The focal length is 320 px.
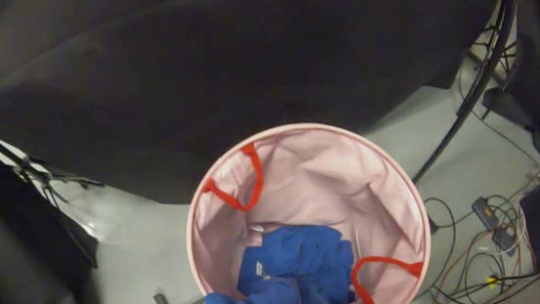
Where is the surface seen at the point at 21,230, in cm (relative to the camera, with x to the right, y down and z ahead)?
(-56.1, 19.1, 52.6)

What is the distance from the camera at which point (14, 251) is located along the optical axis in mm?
475

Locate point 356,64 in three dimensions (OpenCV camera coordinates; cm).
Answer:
(19.3, -21.1, 62.7)

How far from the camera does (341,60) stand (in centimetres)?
61.4

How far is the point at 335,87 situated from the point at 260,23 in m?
0.22

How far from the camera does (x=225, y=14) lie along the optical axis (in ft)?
1.66

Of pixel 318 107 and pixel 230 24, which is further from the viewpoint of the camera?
pixel 318 107

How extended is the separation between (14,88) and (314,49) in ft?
1.88

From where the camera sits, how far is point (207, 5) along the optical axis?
48.4 centimetres

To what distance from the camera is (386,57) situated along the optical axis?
636 millimetres

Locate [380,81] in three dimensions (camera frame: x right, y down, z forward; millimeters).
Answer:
(272, -194, 707)

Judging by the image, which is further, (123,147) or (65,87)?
(123,147)

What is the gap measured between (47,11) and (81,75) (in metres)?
0.16

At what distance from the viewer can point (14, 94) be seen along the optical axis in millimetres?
427

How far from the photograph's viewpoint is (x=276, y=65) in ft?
2.03

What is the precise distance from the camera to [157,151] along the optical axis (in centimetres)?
68.9

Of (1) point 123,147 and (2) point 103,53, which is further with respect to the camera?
(1) point 123,147

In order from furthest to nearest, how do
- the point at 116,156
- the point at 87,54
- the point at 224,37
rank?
the point at 116,156
the point at 224,37
the point at 87,54

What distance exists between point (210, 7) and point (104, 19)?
0.18 metres

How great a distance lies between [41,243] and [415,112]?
1.21 metres

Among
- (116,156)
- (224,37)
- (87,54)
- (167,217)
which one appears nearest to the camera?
(87,54)

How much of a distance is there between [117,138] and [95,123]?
0.224ft

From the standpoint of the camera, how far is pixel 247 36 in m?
0.56
